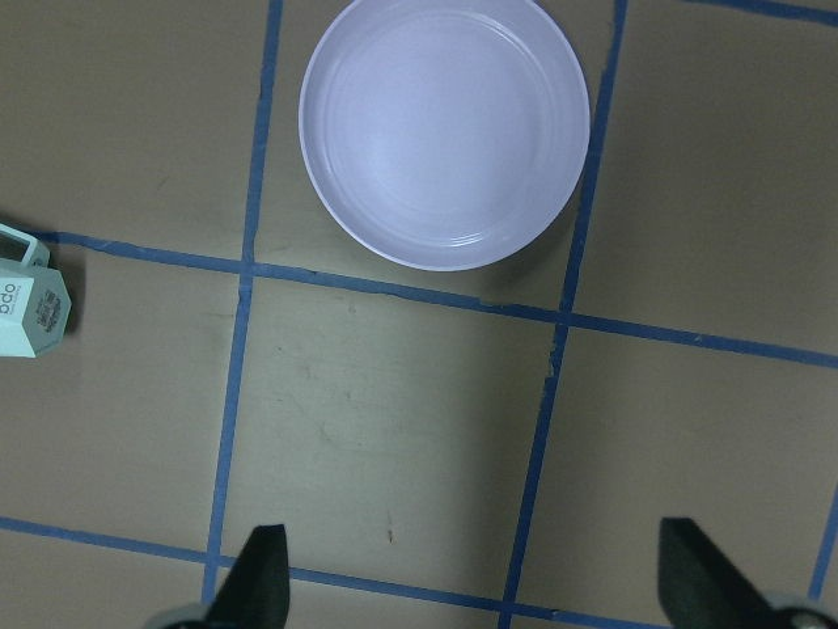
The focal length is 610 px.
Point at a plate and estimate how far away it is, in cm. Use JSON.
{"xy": [447, 118], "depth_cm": 43.9}
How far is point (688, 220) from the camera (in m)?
0.450
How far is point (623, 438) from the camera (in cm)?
47.4
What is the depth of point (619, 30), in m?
0.432
